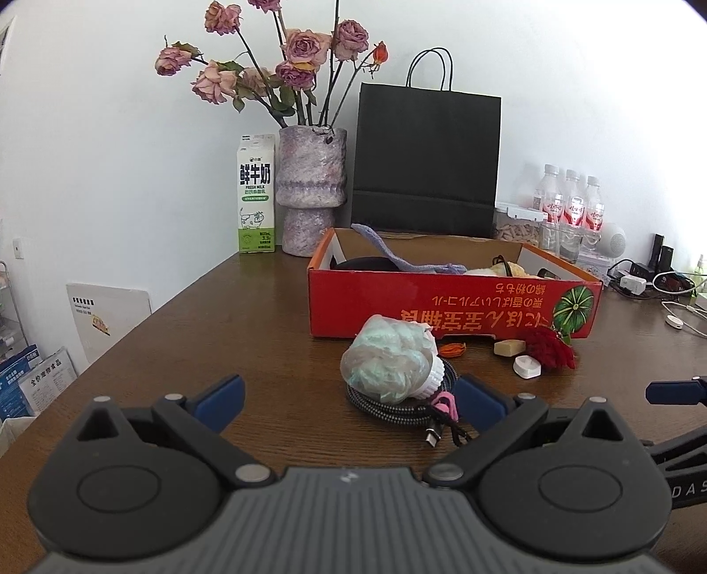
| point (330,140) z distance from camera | 20.2 in. |
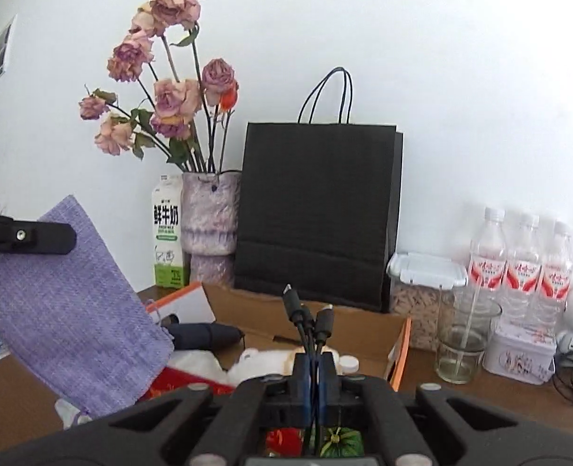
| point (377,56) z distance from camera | 21.6 in. |
